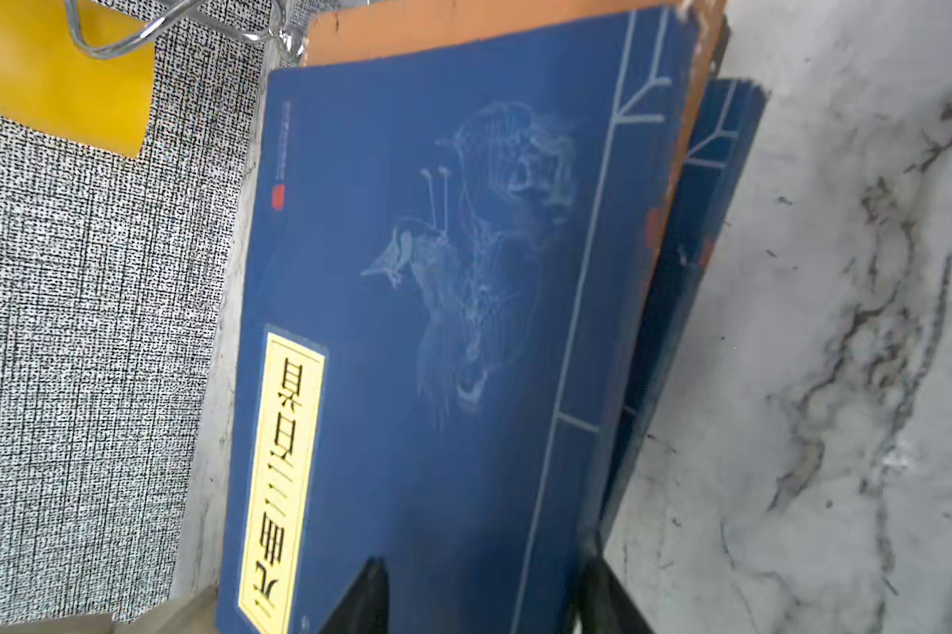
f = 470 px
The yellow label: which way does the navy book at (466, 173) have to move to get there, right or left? Left
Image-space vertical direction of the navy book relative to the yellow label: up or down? Up
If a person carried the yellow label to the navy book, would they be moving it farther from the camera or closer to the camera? Closer
